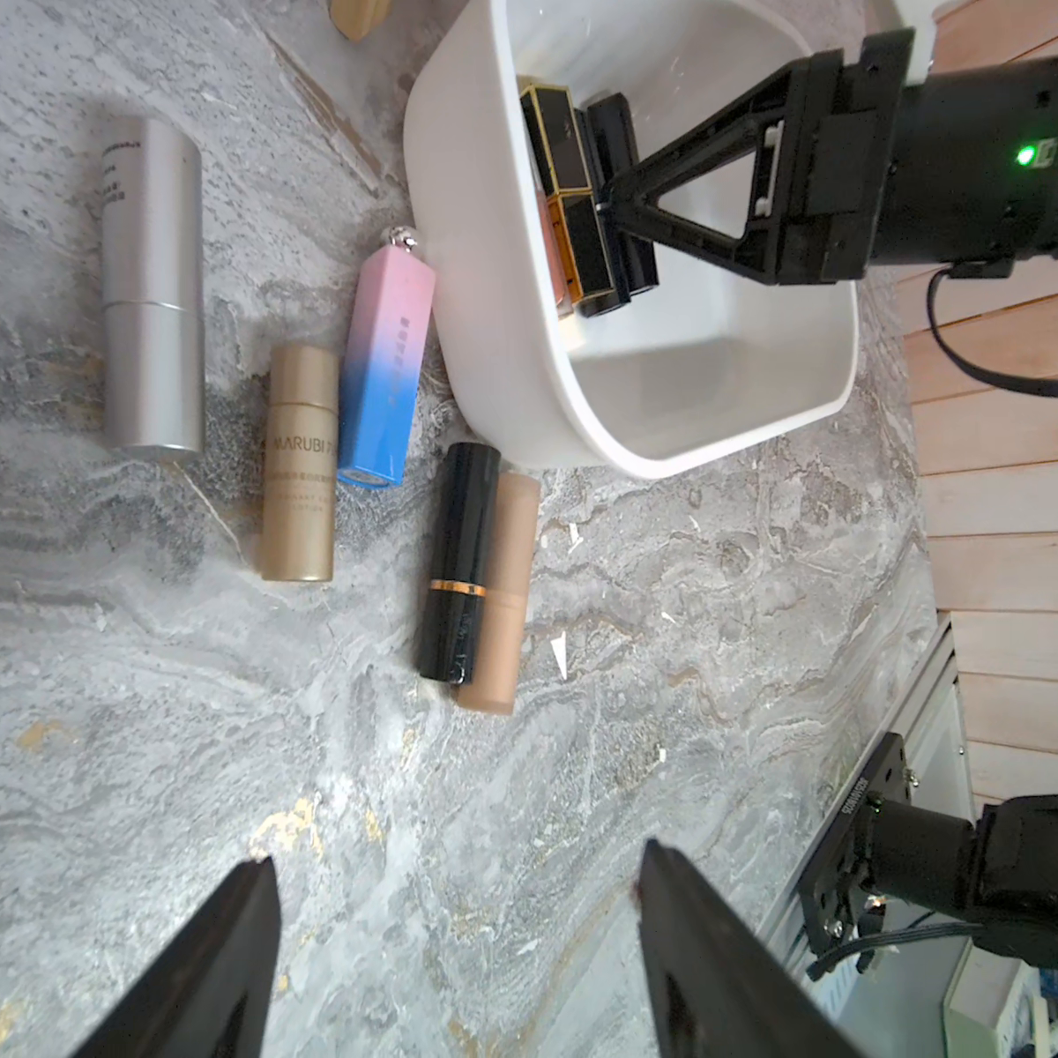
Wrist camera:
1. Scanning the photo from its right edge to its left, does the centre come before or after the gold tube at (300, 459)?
before
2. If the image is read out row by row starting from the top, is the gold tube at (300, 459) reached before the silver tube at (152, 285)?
no
